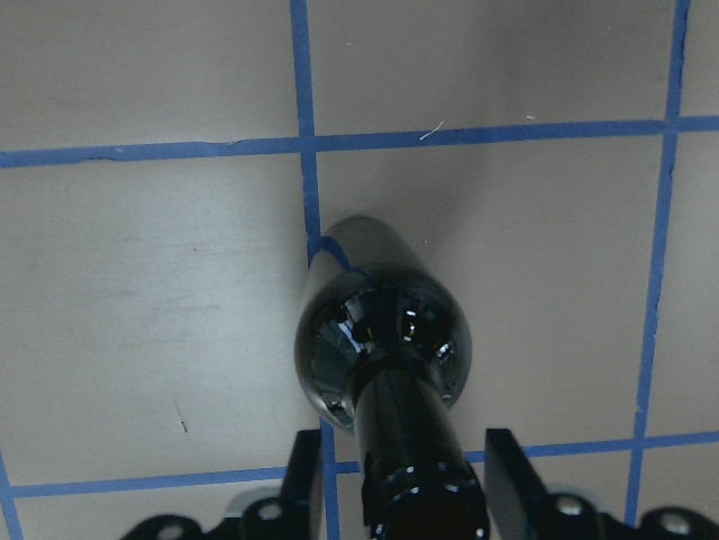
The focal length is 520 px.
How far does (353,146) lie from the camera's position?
1.108 ft

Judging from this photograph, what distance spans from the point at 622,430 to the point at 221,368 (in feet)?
1.01

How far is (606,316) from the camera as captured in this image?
1.242ft

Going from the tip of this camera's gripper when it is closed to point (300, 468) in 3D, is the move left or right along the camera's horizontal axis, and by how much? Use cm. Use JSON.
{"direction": "left", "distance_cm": 2.8}

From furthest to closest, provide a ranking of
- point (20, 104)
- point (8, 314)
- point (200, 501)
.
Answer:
point (200, 501), point (8, 314), point (20, 104)

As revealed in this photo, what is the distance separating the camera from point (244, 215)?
1.130 ft

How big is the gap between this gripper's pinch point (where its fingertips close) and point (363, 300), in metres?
0.06

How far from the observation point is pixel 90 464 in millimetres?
383

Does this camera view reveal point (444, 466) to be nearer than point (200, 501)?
Yes

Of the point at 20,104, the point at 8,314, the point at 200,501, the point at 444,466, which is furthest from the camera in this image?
the point at 200,501

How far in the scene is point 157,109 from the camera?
1.066 ft

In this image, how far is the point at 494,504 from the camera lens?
143 millimetres

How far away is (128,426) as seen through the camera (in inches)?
14.87

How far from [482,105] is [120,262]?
10.25 inches

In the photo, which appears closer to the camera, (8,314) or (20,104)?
(20,104)

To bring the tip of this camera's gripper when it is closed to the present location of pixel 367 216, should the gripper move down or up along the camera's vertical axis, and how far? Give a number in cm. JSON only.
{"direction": "up", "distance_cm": 9.4}

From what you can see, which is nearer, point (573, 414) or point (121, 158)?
point (121, 158)

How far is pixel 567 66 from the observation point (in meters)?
0.33

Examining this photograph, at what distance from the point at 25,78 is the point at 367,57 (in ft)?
0.69

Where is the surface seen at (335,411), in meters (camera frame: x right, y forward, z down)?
(-0.011, 0.197, 0.054)

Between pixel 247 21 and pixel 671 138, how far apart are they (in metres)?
0.29

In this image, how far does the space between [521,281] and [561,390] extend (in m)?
0.09

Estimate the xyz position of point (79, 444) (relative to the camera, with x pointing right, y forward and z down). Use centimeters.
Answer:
(-20.9, 37.9, 12.9)

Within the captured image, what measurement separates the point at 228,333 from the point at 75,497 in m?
0.18

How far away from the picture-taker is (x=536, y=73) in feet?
1.09

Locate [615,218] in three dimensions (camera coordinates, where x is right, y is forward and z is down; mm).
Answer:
(174, 360, -35)

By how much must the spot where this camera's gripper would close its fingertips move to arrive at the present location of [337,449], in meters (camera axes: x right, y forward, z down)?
(-0.032, 0.232, 0.078)
